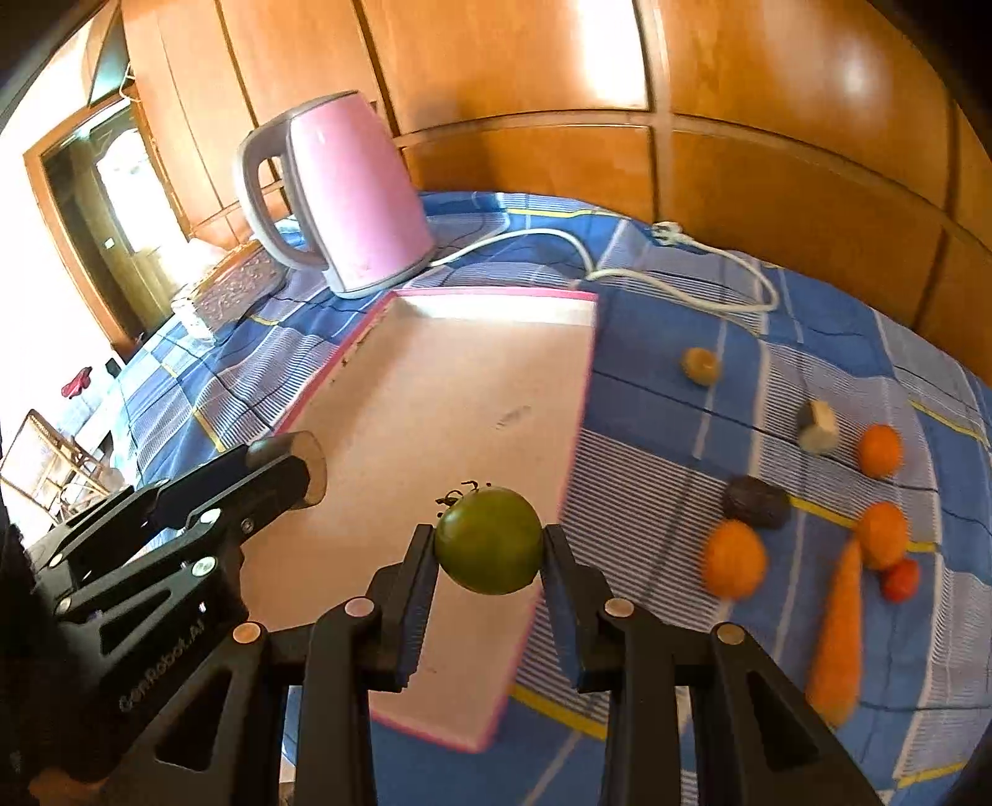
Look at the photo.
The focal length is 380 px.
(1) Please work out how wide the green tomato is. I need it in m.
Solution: Edge to edge, the green tomato spans 0.033 meters.
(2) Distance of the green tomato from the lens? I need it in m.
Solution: The picture puts the green tomato at a depth of 0.107 meters.
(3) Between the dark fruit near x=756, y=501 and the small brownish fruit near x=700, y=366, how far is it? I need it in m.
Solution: From the small brownish fruit near x=700, y=366 to the dark fruit near x=756, y=501 it is 0.115 meters.
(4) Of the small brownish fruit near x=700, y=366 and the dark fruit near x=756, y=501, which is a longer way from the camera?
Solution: As for the small brownish fruit near x=700, y=366 and the dark fruit near x=756, y=501, the farther away is the small brownish fruit.
